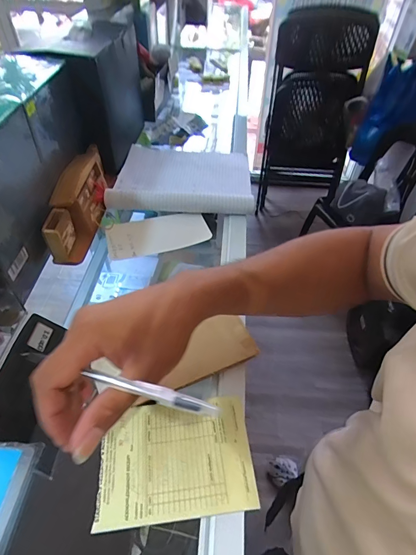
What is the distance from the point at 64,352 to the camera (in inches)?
8.99

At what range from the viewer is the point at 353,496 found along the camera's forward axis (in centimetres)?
27.6

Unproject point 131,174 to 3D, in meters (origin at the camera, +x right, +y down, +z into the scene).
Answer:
(-0.142, -0.191, 0.627)

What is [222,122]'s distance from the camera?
1095mm

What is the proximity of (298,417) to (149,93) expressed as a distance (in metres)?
1.285

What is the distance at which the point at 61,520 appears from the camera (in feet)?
1.509

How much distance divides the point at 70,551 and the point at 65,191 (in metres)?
0.489

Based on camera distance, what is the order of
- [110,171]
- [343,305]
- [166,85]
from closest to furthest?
[343,305] → [110,171] → [166,85]

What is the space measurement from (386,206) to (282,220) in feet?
1.985

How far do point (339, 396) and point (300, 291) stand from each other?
4.302 ft

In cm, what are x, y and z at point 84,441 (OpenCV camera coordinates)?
(-7.9, 10.5, 21.6)

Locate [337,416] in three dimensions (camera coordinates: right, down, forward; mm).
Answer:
(542, 580, 1413)

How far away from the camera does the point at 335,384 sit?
1495 millimetres

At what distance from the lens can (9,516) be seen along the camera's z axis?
0.302 m

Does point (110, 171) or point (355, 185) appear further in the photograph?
point (355, 185)

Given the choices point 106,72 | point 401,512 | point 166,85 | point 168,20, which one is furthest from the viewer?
point 168,20

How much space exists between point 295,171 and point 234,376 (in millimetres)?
2016

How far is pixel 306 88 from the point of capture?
1.626 metres

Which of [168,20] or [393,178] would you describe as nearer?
[168,20]

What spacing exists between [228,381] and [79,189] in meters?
0.341

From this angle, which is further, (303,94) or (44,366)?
(303,94)

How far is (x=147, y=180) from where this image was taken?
623mm

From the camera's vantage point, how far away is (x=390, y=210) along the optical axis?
1621mm
